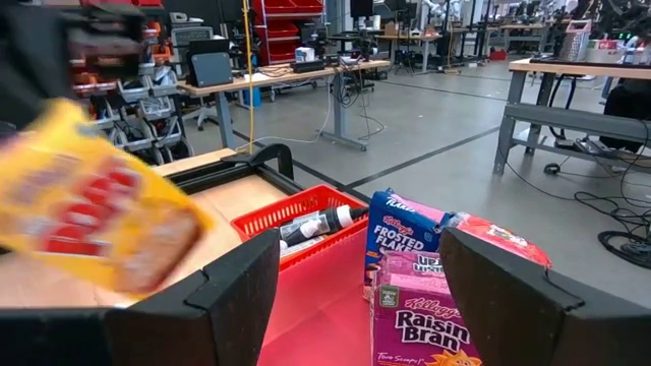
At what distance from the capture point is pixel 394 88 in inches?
209.77

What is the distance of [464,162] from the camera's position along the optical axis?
274.0 centimetres

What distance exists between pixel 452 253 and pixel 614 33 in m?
2.611

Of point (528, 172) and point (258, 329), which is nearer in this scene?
point (258, 329)

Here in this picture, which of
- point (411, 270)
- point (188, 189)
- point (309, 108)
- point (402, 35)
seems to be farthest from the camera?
point (402, 35)

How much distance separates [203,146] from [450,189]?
7.181 ft

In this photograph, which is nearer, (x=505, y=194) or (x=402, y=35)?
(x=505, y=194)

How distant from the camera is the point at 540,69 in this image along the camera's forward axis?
2060 millimetres

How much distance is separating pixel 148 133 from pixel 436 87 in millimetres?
4621

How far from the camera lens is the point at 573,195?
85.69 inches

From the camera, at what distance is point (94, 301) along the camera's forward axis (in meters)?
0.371

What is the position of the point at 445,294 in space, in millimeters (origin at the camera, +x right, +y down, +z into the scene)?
(72, 67, 200)

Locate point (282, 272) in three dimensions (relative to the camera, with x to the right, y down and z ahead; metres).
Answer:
(-0.043, 0.085, 0.316)

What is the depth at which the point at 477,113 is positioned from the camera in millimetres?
3999

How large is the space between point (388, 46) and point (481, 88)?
215.7 cm

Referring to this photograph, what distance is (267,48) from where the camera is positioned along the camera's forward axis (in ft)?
14.711

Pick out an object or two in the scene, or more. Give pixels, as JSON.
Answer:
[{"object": "yellow box", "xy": [92, 224]}]

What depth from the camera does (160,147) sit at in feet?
6.721
